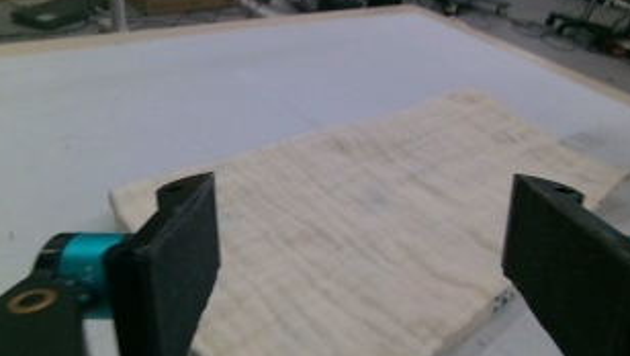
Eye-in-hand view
Does the surface at (586, 275) lie farther from the camera than the cloth at pixel (367, 234)? Write 1 for yes and 0 for no. Answer: 0
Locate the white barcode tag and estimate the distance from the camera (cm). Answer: I'd need a view that shows the white barcode tag, and this one doesn't.
